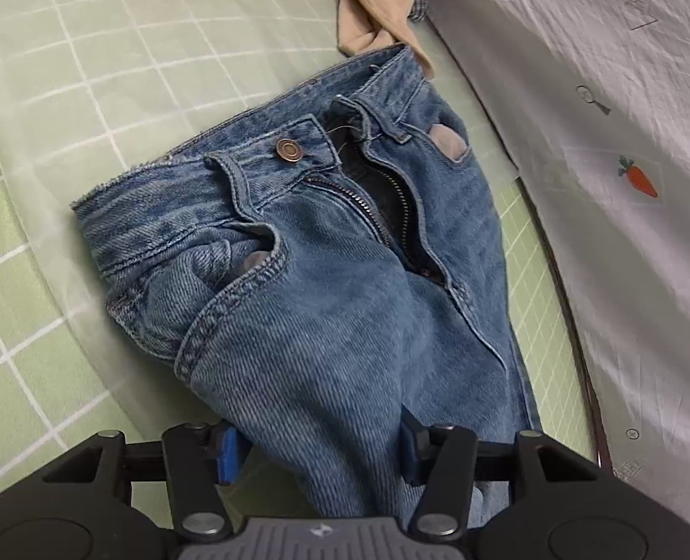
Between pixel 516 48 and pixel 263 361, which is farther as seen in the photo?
pixel 516 48

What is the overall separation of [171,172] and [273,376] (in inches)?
3.64

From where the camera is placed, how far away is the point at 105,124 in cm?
15.9

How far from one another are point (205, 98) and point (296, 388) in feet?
0.61

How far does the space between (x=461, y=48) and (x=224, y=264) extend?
1.797ft

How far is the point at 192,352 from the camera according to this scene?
11.1 cm

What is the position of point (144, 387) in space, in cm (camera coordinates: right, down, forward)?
(-8.4, 4.5, 14.5)

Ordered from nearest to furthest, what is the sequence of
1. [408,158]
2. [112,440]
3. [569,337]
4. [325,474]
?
[112,440]
[325,474]
[408,158]
[569,337]

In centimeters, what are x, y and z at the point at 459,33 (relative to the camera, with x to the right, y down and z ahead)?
(17.7, -37.2, 48.9)

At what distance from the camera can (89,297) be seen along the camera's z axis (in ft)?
0.45

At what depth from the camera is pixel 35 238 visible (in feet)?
0.41

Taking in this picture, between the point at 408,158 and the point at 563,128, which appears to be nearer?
the point at 408,158

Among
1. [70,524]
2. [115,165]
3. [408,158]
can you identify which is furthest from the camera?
[408,158]

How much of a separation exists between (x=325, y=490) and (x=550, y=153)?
566 mm

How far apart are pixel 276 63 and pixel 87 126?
154mm

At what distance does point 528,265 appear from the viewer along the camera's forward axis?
48.9 cm

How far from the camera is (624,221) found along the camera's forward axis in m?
0.47

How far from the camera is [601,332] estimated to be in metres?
0.56

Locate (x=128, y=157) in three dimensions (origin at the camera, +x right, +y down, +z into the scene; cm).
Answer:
(-10.5, -6.2, 16.6)

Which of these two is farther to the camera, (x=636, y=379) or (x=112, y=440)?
(x=636, y=379)

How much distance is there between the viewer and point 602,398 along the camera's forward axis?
0.60 m

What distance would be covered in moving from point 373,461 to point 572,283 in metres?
0.59

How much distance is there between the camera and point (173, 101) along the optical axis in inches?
7.51
